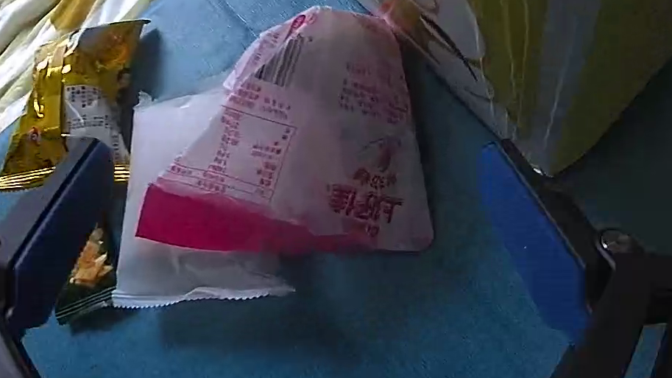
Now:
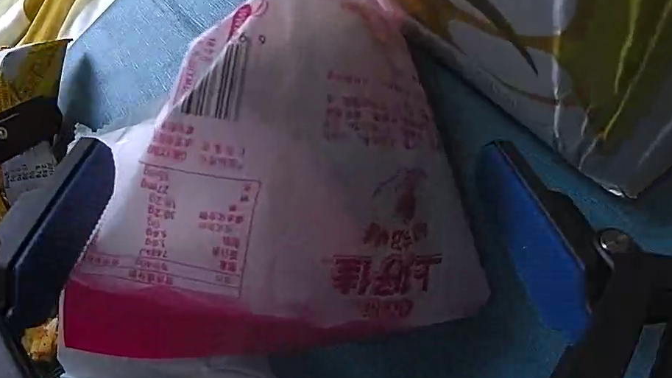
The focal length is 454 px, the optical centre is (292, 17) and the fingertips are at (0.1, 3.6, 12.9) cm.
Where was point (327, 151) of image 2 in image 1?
[339, 115]
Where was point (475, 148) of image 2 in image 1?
[441, 128]
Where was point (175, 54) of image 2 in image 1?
[221, 42]
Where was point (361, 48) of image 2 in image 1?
[369, 51]
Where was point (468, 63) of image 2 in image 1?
[440, 68]
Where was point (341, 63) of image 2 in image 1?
[355, 60]
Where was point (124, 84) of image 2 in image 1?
[178, 62]
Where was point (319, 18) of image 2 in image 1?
[346, 29]
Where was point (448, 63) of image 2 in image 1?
[430, 66]
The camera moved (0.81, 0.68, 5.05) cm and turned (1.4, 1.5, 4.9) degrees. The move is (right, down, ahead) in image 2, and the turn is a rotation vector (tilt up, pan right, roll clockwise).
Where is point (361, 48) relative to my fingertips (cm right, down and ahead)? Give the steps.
Match in image 1: (369, 51)
Lens distortion: small
With the camera's turn undone = (369, 51) rotated by (-1.4, -1.5, -4.9) degrees = (360, 56)
Shift in y = 56 - 48 = 8 px, too small to triangulate
Depth by eye: about 11.9 cm
Right of the camera = (x - centre x) * depth / focal length = (361 - 292) * 11.9 / 454 = 1.8 cm
Down from the camera = (y - centre y) * depth / focal length = (48 - 17) * 11.9 / 454 = 0.8 cm
From the fingertips = (right, down, depth) - fingertips = (1.8, 0.8, 11.9) - (0.1, 3.6, 12.9) = (1.7, -2.8, -1.0) cm
If I closed now, would that point be between the fingertips? no
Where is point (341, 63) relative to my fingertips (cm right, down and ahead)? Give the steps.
Match in image 1: (355, 60)
Lens distortion: small
With the camera's turn undone = (355, 60) rotated by (-1.4, -1.5, -4.9) degrees = (347, 66)
Shift in x = 347 - 341 = 6 px, too small to triangulate
Depth by eye: about 11.4 cm
Right of the camera = (x - centre x) * depth / focal length = (341 - 292) * 11.4 / 454 = 1.2 cm
Down from the camera = (y - centre y) * depth / focal length = (63 - 17) * 11.4 / 454 = 1.2 cm
From the fingertips = (right, down, depth) - fingertips = (1.2, 1.2, 11.4) - (0.1, 3.6, 12.9) = (1.1, -2.4, -1.5) cm
If I closed now, would that point be between the fingertips? no
